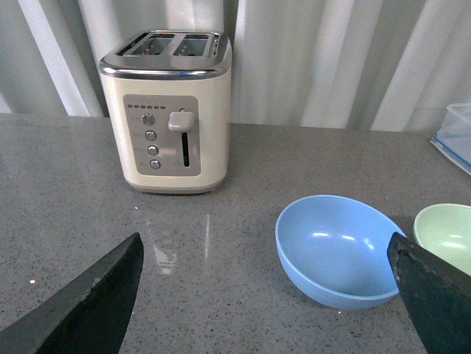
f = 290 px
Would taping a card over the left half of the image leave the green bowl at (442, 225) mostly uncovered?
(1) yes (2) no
(1) yes
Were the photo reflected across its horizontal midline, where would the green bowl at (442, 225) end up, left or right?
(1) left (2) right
(2) right
